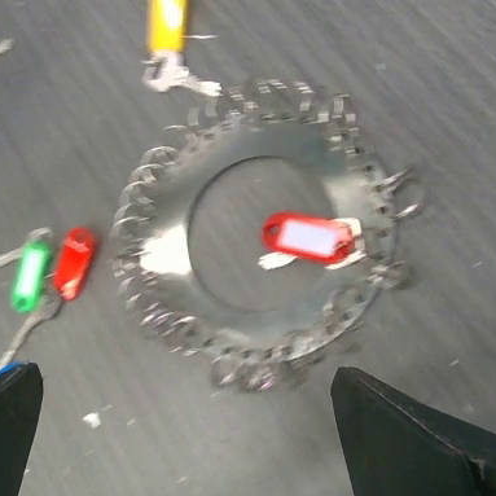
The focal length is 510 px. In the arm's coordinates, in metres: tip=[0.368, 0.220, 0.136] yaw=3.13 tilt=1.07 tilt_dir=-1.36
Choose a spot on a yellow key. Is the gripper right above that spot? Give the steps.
Yellow key: pixel (171, 20)
Where the gripper would land: (279, 385)
Gap right in the image ≈ -0.056 m
Gap up in the image ≈ 0.217 m
Image right, in the arm's axes = (cos(yaw), sin(yaw)) = (cos(3.13), sin(3.13)) = (-1.000, 0.012)
Image up, in the arm's axes = (-sin(yaw), cos(yaw)) = (-0.012, -1.000)
Move = gap right × image right + gap up × image up = -0.056 × (-1.000, 0.012) + 0.217 × (-0.012, -1.000) = (0.053, -0.218) m
New position = tip + move = (0.368, 0.220) + (0.053, -0.218) = (0.421, 0.002) m
Length of the move = √(0.053² + (-0.218)²) = 0.224 m
Lined up (within 0.02 m)? 0.224 ≥ 0.02, so no
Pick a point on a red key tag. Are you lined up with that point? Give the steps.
Red key tag: pixel (79, 245)
Where the gripper would land: (279, 385)
Gap right in the image ≈ -0.121 m
Gap up in the image ≈ 0.087 m
Image right, in the arm's axes = (cos(yaw), sin(yaw)) = (cos(3.13), sin(3.13)) = (-1.000, 0.012)
Image up, in the arm's axes = (-sin(yaw), cos(yaw)) = (-0.012, -1.000)
Move = gap right × image right + gap up × image up = -0.121 × (-1.000, 0.012) + 0.087 × (-0.012, -1.000) = (0.120, -0.088) m
New position = tip + move = (0.368, 0.220) + (0.120, -0.088) = (0.488, 0.132) m
Length of the move = √(0.120² + (-0.088)²) = 0.149 m
Lined up (within 0.02 m)? 0.149 ≥ 0.02, so no
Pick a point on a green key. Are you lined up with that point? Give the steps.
Green key: pixel (36, 255)
Where the gripper would land: (279, 385)
Gap right in the image ≈ -0.157 m
Gap up in the image ≈ 0.085 m
Image right, in the arm's axes = (cos(yaw), sin(yaw)) = (cos(3.13), sin(3.13)) = (-1.000, 0.012)
Image up, in the arm's axes = (-sin(yaw), cos(yaw)) = (-0.012, -1.000)
Move = gap right × image right + gap up × image up = -0.157 × (-1.000, 0.012) + 0.085 × (-0.012, -1.000) = (0.156, -0.087) m
New position = tip + move = (0.368, 0.220) + (0.156, -0.087) = (0.524, 0.133) m
Length of the move = √(0.156² + (-0.087)²) = 0.179 m
Lined up (within 0.02 m)? 0.179 ≥ 0.02, so no
